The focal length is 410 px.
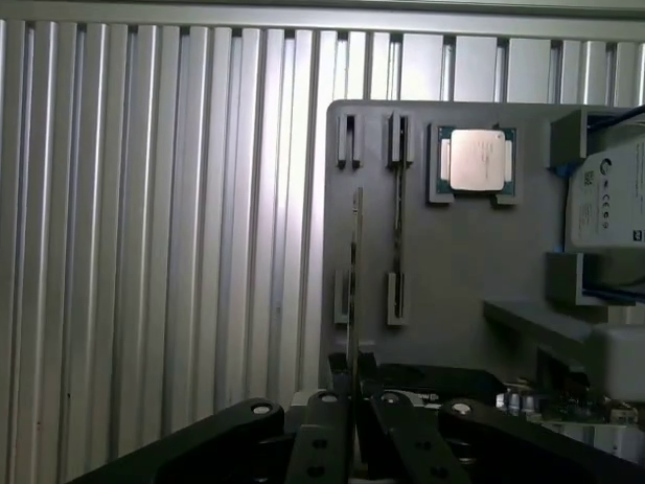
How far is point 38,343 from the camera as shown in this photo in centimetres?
31.0

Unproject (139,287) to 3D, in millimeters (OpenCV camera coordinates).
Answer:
(-138, 35, 308)

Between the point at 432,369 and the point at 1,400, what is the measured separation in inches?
12.74

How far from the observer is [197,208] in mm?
309

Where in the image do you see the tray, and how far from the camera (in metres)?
(454,261), 0.298 metres

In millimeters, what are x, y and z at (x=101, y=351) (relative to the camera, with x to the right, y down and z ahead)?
(-168, 84, 308)

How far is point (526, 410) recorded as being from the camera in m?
0.228

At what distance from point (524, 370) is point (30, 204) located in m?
0.391

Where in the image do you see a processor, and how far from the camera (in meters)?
[475,160], 0.284 meters

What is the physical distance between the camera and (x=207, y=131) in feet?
1.017

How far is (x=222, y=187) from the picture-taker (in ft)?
1.014

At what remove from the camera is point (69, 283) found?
310 mm

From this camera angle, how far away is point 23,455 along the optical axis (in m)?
0.308

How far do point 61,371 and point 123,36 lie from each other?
262mm

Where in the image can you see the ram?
[356, 252]

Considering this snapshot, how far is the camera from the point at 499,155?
284 mm

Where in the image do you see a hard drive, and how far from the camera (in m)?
[611, 204], 0.247 m

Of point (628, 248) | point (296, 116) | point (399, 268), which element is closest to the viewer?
point (628, 248)

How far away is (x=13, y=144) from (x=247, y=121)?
0.184 m

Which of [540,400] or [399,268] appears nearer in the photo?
[540,400]

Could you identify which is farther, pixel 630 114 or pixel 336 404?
pixel 630 114
